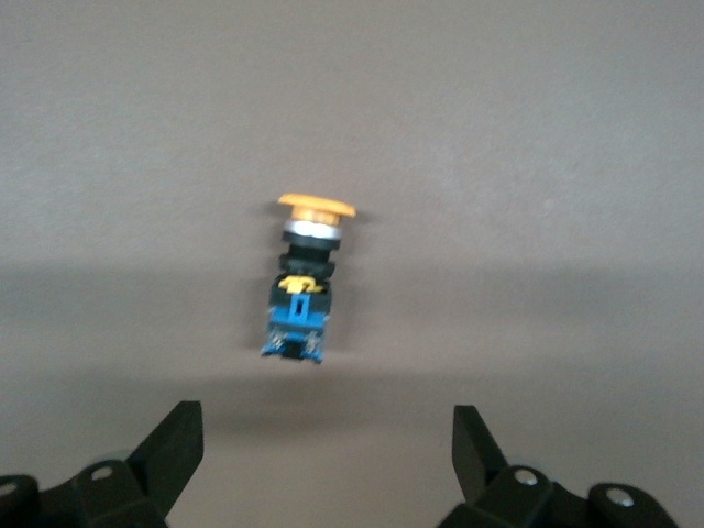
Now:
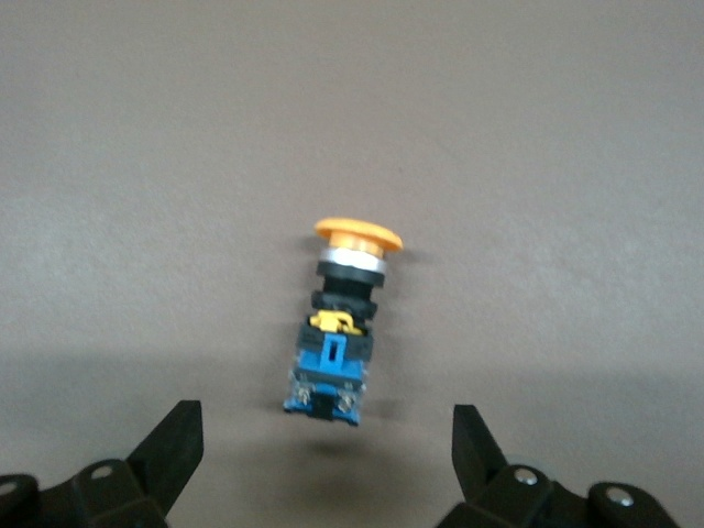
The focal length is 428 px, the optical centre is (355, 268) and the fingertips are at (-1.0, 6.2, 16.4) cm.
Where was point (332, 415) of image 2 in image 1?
[301, 355]
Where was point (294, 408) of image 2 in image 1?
[269, 352]
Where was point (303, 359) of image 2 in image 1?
[274, 313]
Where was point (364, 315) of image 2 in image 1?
[324, 274]
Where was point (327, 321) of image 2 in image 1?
[293, 285]
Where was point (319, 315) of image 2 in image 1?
[286, 279]
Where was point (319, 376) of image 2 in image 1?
[289, 327]
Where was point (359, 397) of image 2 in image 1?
[322, 339]
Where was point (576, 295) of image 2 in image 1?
[502, 247]
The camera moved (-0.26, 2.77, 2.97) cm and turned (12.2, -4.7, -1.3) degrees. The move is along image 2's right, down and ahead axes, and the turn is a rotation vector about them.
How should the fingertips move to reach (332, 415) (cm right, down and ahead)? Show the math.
Same point in image 1: (301, 355)
Lens distortion: small
Without the rotation = (301, 355) rotated by (-12.2, 4.7, 1.3) degrees = (331, 454)
Parallax in y = 454 - 415 = 39 px
Pixels from centre = 454 - 268 = 186 px
Depth = (focal length * move down - pixels from centre * move ahead) / parallax = (428 * 2.77 - 186 * 2.97) / 39 = (1185.56 - 552.42) / 39 = 633.14 / 39 = 16.2 cm
Right of the camera = (x - centre x) * depth / focal length = (332 - 355) * 16.2 / 428 = -0.9 cm
Down from the camera = (y - centre y) * depth / focal length = (415 - 268) * 16.2 / 428 = 5.6 cm
From the fingertips = (right, down, depth) - fingertips = (-0.9, 5.6, 16.2) - (-1.0, 6.2, 16.4) = (0.1, -0.6, -0.2) cm
If I closed now, would that point be between the fingertips? yes
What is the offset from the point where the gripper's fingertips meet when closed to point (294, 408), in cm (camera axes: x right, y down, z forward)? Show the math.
Same point in image 1: (269, 352)
Lens distortion: small
Without the rotation = (269, 352) rotated by (-12.2, 4.7, 1.3) degrees = (298, 449)
Parallax in y = 449 - 408 = 41 px
Pixels from centre = 449 - 268 = 181 px
Depth = (focal length * move down - pixels from centre * move ahead) / parallax = (428 * 2.77 - 181 * 2.97) / 41 = (1185.56 - 537.57) / 41 = 647.99 / 41 = 15.8 cm
Right of the camera = (x - centre x) * depth / focal length = (294 - 355) * 15.8 / 428 = -2.3 cm
Down from the camera = (y - centre y) * depth / focal length = (408 - 268) * 15.8 / 428 = 5.2 cm
From the fingertips = (right, down, depth) - fingertips = (-2.3, 5.2, 15.8) - (-1.0, 6.2, 16.4) = (-1.3, -1.0, -0.6) cm
If I closed now, would that point be between the fingertips? maybe
